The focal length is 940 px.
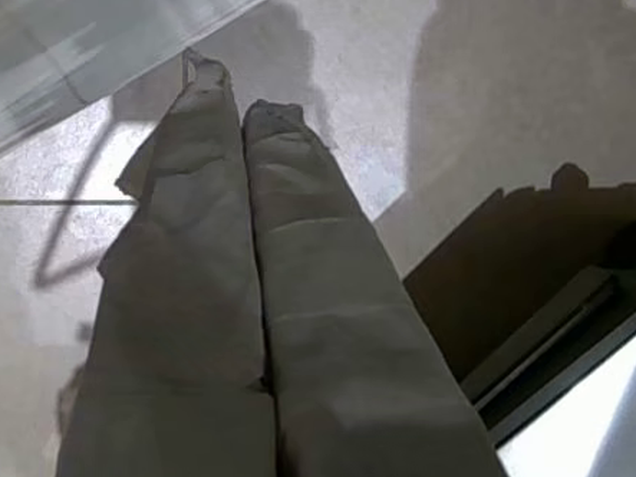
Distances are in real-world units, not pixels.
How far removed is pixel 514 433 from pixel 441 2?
0.330 m

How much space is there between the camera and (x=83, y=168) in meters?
0.631

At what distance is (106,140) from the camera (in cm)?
63.1

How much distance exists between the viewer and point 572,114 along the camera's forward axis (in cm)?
68.8

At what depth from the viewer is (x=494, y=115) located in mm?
678

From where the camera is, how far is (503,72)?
0.675 meters

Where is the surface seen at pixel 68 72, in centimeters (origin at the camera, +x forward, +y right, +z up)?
(61.8, -17.3, 11.4)

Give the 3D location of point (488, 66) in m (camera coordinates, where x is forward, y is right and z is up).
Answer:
(0.673, 0.115, 0.121)

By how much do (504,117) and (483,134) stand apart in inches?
0.76

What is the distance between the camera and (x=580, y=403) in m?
0.444

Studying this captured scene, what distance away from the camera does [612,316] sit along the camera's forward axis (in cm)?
44.9

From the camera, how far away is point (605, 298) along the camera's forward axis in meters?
0.465

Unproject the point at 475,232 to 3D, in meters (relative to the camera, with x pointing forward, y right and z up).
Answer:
(0.688, 0.107, 0.006)

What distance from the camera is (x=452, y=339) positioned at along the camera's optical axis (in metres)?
0.695
